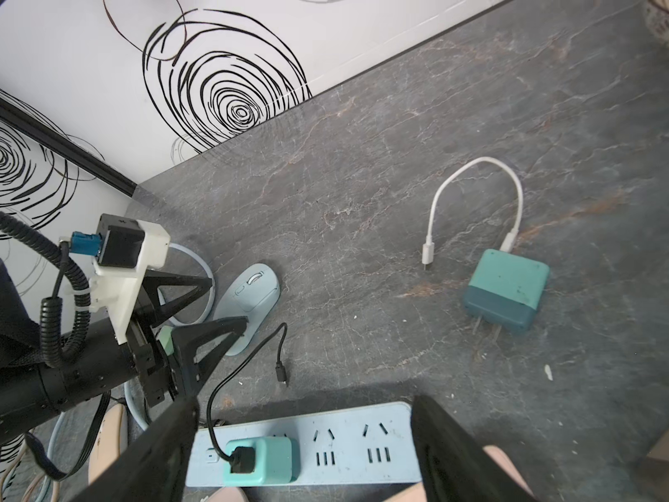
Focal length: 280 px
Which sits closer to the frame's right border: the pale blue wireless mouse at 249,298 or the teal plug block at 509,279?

the teal plug block

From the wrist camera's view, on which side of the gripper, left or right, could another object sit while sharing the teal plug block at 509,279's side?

right

